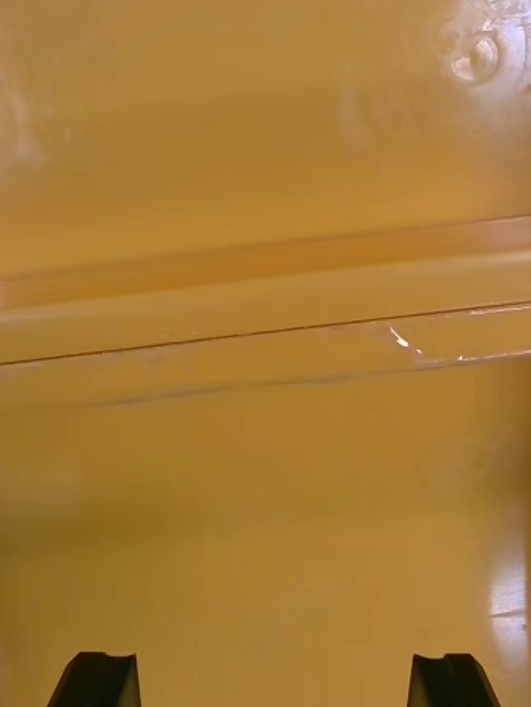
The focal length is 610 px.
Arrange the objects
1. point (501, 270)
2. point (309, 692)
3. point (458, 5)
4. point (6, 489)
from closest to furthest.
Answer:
1. point (501, 270)
2. point (458, 5)
3. point (6, 489)
4. point (309, 692)

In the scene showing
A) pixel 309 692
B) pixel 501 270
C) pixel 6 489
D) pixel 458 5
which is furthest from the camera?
pixel 309 692

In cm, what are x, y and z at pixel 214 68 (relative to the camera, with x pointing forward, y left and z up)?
(21.5, 1.8, 10.0)

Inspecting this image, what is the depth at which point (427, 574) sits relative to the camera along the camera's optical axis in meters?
0.26

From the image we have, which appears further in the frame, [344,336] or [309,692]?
[309,692]

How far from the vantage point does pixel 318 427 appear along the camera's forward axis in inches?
9.72

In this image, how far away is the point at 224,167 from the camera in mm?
223

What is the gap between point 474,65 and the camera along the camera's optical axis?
8.44 inches

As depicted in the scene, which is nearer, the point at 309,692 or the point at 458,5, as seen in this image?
the point at 458,5

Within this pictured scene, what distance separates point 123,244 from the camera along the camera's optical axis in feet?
0.76

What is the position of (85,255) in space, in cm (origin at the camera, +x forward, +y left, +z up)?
(23.2, 6.8, 3.7)

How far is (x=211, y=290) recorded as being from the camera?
17.0 cm

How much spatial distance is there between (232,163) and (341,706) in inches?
9.80

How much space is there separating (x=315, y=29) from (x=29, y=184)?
116mm

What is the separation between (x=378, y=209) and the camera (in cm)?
22.7

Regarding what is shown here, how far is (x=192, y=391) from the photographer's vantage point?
17.6 centimetres

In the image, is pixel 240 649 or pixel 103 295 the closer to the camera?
pixel 103 295

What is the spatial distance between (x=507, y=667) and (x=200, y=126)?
27.2 centimetres

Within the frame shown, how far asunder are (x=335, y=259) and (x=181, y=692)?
21.8 centimetres

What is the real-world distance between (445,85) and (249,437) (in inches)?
5.95

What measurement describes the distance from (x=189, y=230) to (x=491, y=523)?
176 mm

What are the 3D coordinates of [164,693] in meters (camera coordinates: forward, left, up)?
(0.279, 0.048, -0.161)

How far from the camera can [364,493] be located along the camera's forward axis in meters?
0.25
